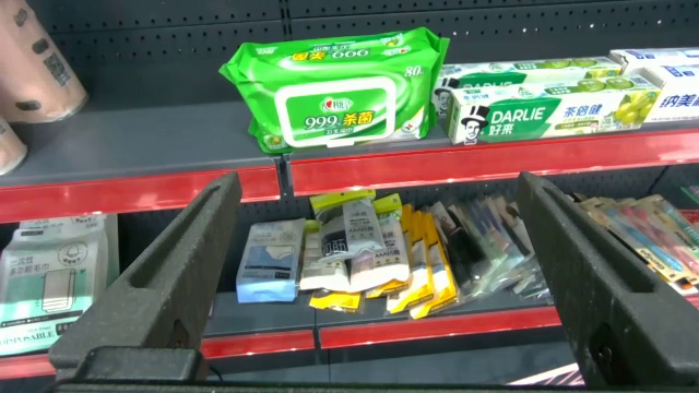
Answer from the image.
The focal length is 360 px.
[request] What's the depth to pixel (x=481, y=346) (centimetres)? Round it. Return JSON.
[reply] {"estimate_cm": 101}
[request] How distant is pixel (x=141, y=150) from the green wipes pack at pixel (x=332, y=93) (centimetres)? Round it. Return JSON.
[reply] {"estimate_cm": 24}
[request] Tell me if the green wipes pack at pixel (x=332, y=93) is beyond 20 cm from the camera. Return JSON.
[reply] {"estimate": true}
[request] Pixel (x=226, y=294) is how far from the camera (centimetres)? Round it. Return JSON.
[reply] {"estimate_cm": 73}
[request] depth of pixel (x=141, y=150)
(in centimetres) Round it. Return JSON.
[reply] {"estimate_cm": 41}
